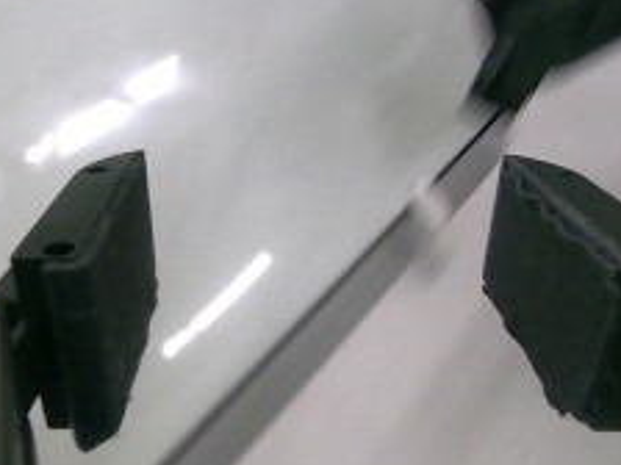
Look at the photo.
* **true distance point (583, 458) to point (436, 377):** 6.0 cm.
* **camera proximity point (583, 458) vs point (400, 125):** Point (583, 458).
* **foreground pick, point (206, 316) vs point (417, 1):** Point (206, 316).
